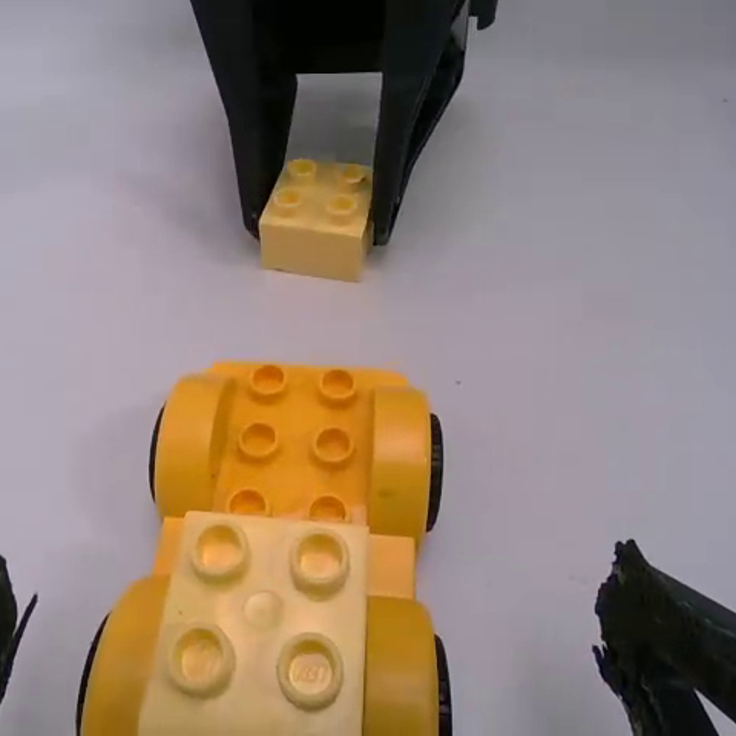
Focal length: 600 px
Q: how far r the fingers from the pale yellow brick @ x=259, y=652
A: 0.4in
